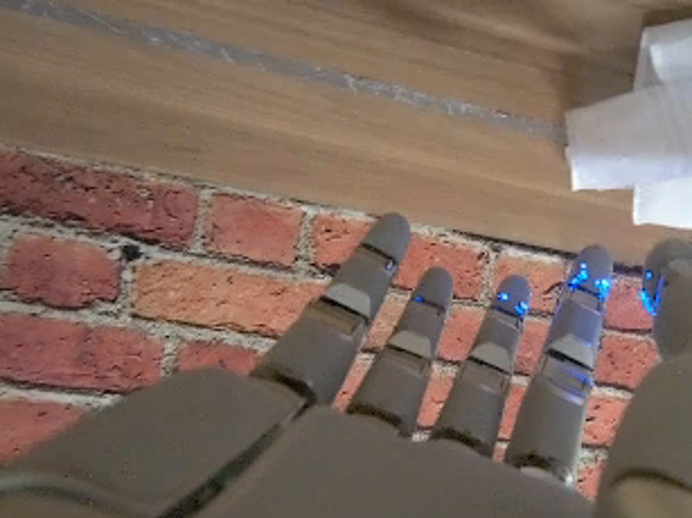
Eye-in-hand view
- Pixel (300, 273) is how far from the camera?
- 570 mm, roughly.
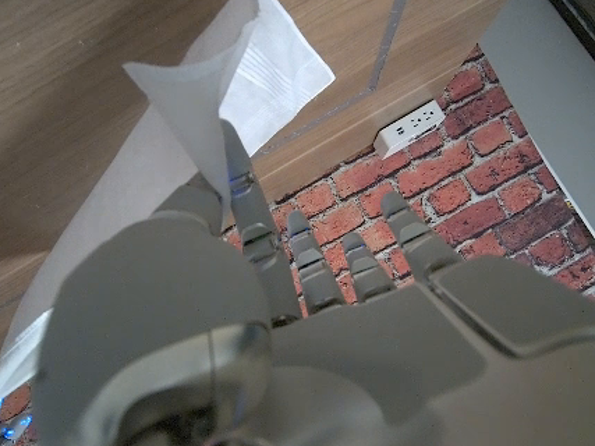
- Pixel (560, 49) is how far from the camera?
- 1518 mm, roughly.
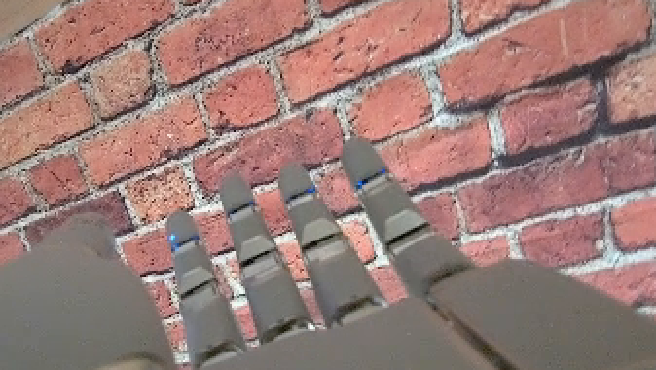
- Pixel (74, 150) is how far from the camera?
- 542 mm, roughly.
